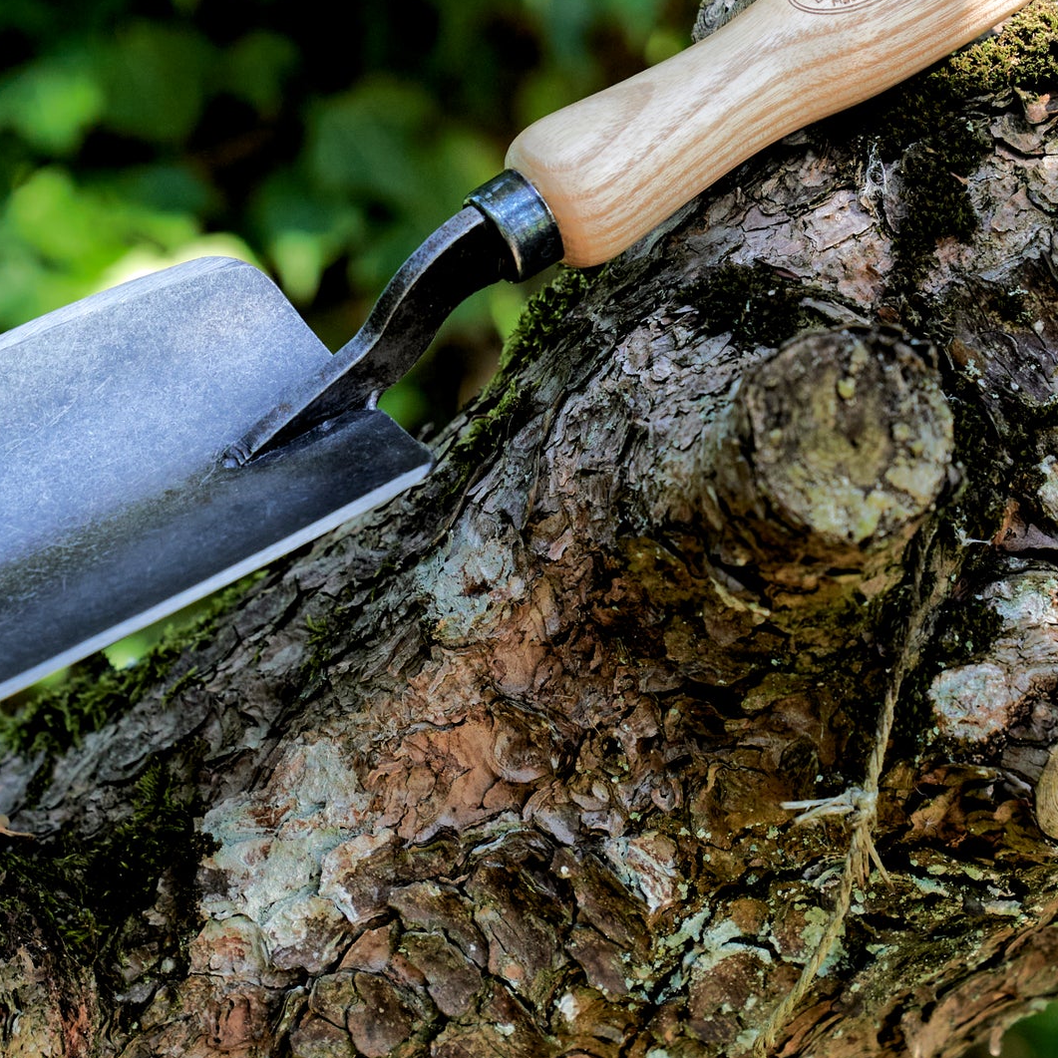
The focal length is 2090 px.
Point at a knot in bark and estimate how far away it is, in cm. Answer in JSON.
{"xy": [830, 468], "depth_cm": 33.8}
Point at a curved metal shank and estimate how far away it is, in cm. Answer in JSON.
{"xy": [420, 307], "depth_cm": 43.7}
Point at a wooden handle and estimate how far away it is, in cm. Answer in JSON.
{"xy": [805, 49], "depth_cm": 41.4}
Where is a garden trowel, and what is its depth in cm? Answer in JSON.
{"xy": [247, 390], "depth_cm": 44.7}
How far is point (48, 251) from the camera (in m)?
0.653
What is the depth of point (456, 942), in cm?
37.5
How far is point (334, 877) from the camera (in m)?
0.382
